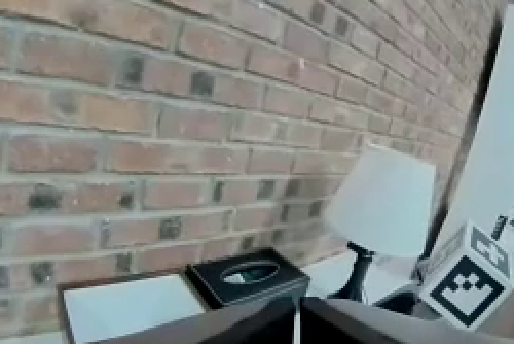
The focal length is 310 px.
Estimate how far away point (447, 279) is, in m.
0.26
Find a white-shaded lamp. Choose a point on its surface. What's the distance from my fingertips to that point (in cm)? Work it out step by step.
Where the fingertips would meet: pixel (312, 283), depth ≈ 11.0 cm
White-shaded lamp: pixel (381, 207), depth ≈ 54.9 cm
Ahead = object depth - fingertip depth = 54.9 - 11.0 = 43.9 cm
Right of the fingertips ≈ 15.7 cm
Down from the fingertips ≈ 6.8 cm
Total distance = sqrt(ahead^2 + right^2 + down^2) = sqrt(43.9^2 + 15.7^2 + 6.8^2) = 47.1 cm
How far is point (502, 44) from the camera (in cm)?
136.1
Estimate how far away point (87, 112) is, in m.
0.35
